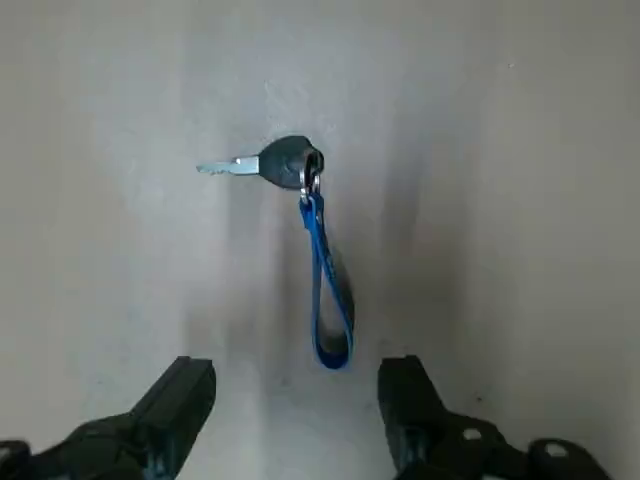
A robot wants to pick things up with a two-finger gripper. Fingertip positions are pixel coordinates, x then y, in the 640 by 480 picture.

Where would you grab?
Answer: [[290, 238], [343, 228]]

